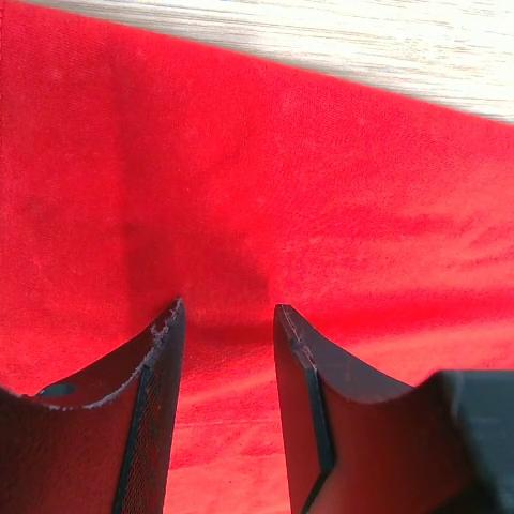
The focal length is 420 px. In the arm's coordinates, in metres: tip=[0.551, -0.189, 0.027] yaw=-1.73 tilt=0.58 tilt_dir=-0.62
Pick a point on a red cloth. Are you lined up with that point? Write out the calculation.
Red cloth: pixel (97, 170)
Spot straight below the gripper: (228, 305)
Offset right in the picture ≈ -0.040 m
Offset up in the picture ≈ 0.050 m
Picture right, in the arm's axes = (cos(yaw), sin(yaw)) = (cos(-1.73), sin(-1.73)) = (-0.159, -0.987)
Picture up, in the arm's axes = (-sin(yaw), cos(yaw)) = (0.987, -0.159)
Move = offset right × picture right + offset up × picture up = -0.040 × (-0.159, -0.987) + 0.050 × (0.987, -0.159) = (0.056, 0.032) m
Goal = tip + move = (0.551, -0.189) + (0.056, 0.032) = (0.607, -0.157) m
Length of the move = √(0.056² + 0.032²) = 0.064 m
Lined up (within 0.02 m)? 0.064 ≥ 0.02, so no
